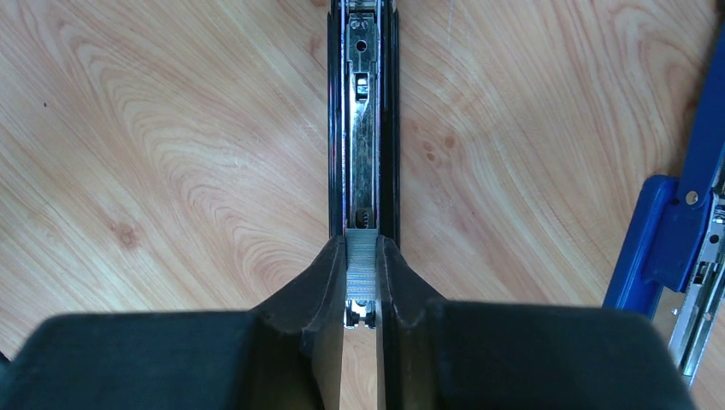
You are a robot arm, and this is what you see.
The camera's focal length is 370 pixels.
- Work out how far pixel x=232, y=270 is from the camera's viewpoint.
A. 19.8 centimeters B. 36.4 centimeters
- A
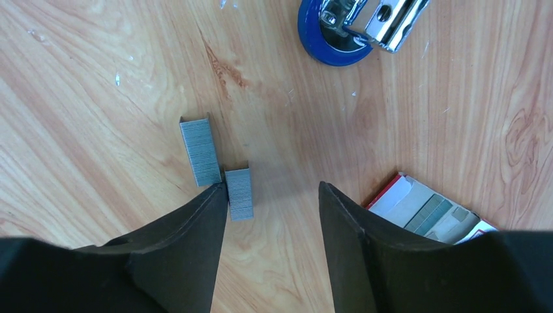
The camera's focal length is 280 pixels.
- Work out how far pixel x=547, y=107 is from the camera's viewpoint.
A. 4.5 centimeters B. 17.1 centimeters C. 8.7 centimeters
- B
